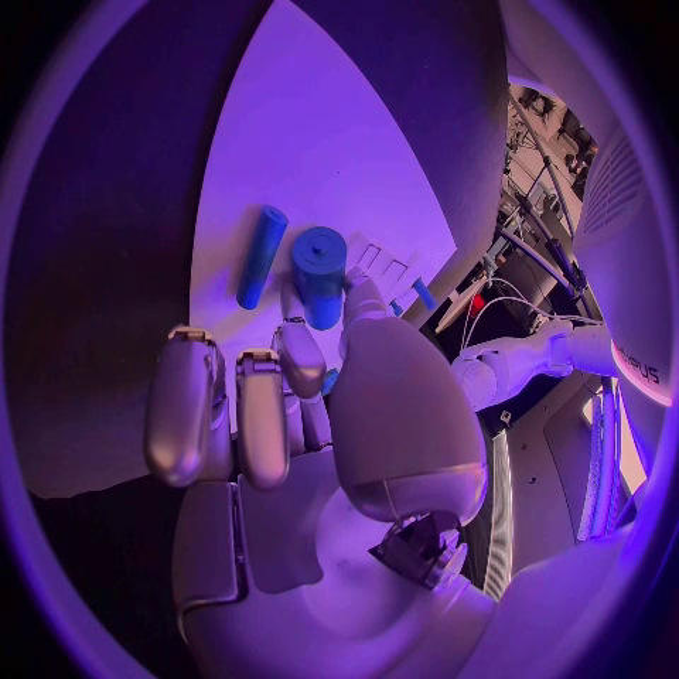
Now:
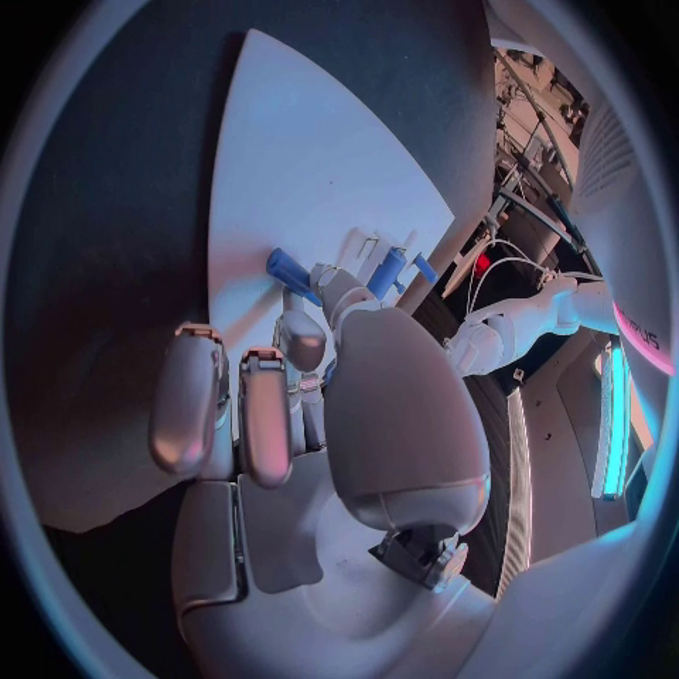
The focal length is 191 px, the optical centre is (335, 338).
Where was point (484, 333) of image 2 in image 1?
[478, 368]
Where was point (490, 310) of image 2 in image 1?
[485, 346]
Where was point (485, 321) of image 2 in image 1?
[480, 357]
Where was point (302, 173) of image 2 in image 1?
[309, 153]
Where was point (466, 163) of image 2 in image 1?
[473, 193]
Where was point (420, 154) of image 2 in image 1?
[431, 171]
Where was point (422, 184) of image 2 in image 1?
[429, 203]
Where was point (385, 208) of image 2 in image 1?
[391, 218]
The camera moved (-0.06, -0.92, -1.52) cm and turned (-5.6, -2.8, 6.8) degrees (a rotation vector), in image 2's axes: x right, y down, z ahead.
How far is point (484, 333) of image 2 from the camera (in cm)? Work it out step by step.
Match in image 1: (478, 368)
Lens distortion: too large to triangulate
Estimated depth ≈ 31.8 cm
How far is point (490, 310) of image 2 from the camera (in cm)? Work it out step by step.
Match in image 1: (485, 346)
Lens distortion: too large to triangulate
Estimated depth ≈ 34.6 cm
